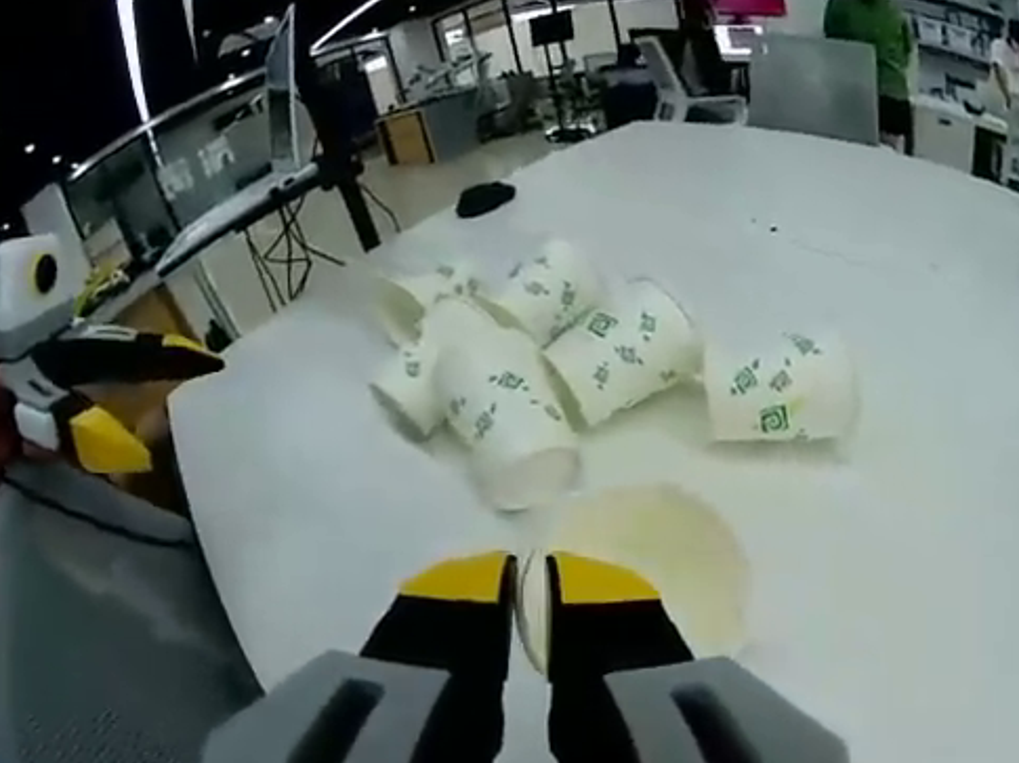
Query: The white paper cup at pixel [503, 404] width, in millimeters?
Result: I'd say 55 mm.
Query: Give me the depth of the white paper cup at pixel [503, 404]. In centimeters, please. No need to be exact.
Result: It's 22 cm away.
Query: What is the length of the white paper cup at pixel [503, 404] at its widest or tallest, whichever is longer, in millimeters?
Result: 104 mm.
